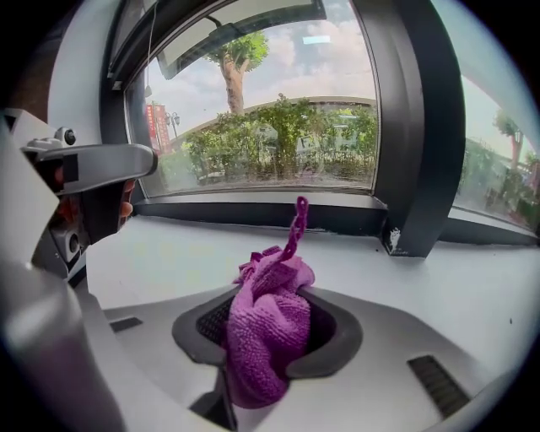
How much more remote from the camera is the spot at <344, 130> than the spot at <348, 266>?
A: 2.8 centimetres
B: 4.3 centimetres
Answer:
B
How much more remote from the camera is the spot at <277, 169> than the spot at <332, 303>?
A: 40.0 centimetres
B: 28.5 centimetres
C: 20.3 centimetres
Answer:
C
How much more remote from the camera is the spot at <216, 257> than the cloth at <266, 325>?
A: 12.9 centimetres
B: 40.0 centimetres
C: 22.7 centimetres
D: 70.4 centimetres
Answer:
A
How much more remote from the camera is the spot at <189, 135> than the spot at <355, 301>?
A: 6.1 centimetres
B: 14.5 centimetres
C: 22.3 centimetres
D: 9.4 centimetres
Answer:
C
